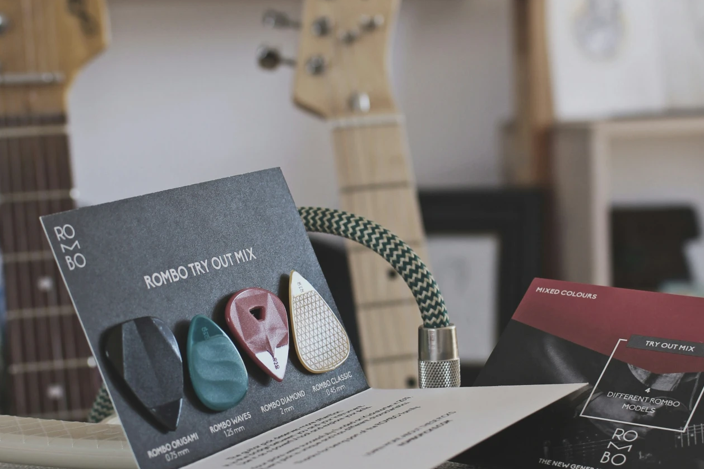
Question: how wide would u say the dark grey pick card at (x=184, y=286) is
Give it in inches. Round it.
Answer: About 3 inches.

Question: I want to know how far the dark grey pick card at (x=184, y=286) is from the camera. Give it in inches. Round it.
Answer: Approximately 25 inches.

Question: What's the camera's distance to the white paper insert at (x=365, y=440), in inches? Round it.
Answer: It's about 24 inches away.

